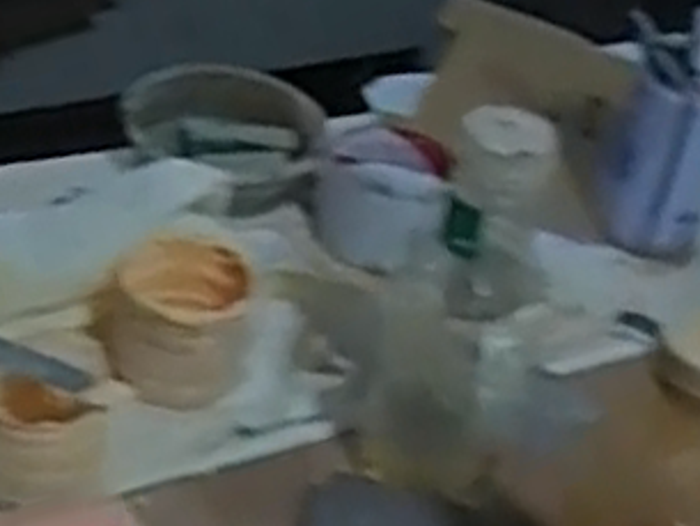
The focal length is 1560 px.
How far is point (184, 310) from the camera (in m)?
0.800
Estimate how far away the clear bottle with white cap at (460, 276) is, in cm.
71.5
